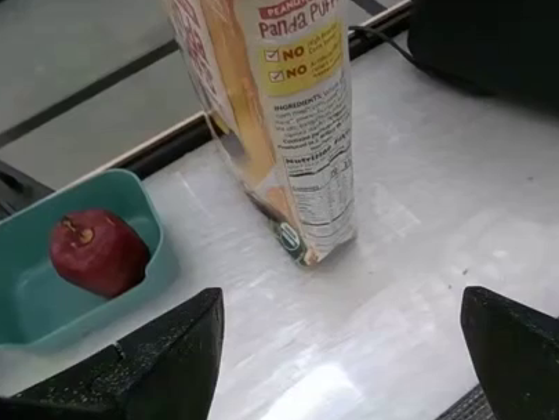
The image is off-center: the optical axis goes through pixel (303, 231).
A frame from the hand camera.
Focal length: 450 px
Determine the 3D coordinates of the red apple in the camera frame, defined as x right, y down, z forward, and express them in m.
-0.144, 0.015, 0.312

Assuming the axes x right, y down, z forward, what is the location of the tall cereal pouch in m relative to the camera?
-0.017, -0.077, 0.167

